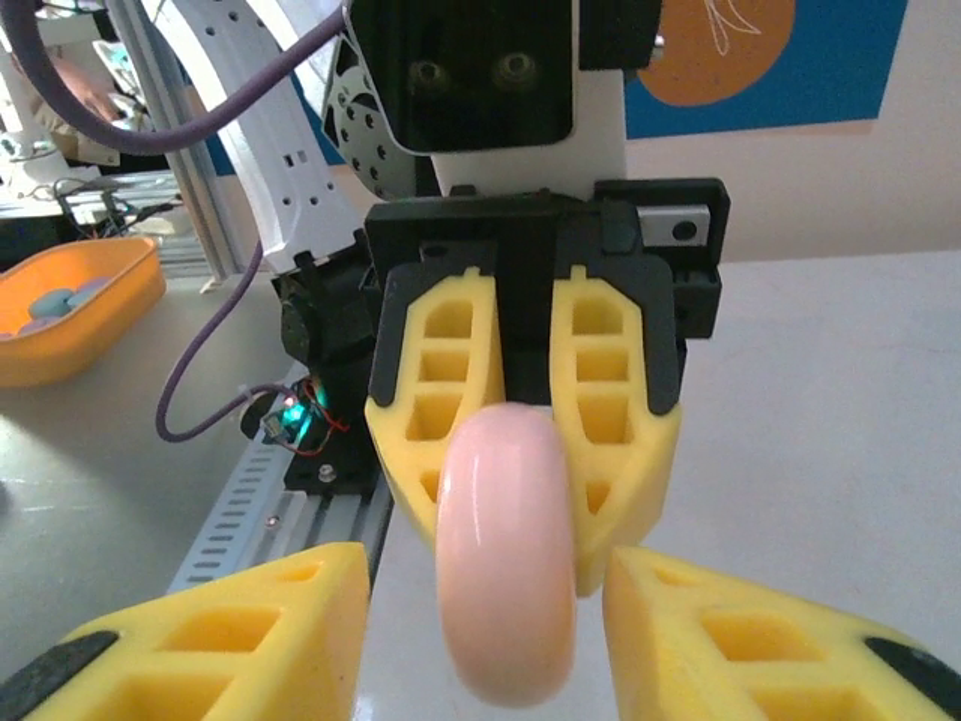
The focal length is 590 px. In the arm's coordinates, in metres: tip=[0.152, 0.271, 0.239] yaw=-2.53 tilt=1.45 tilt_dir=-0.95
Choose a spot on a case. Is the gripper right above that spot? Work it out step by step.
Case: at (505, 571)
Going straight down, the gripper lands at: (486, 571)
Error right in the image ≈ 0.003 m
Error up in the image ≈ -0.012 m
Image right, in the arm's axes = (cos(yaw), sin(yaw)) = (cos(-2.53), sin(-2.53)) = (-0.819, -0.574)
Image up, in the arm's axes = (-sin(yaw), cos(yaw)) = (0.574, -0.819)
Move = error right · image right + error up · image up = 0.003 · (-0.819, -0.574) + (-0.012) · (0.574, -0.819) = (-0.009, 0.008) m
Target = tip + move = (0.152, 0.271) + (-0.009, 0.008) = (0.143, 0.279) m
Length of the move = √((-0.009)² + 0.008²) = 0.012 m
Lined up (within 0.02 m)? 0.012 < 0.02, so yes
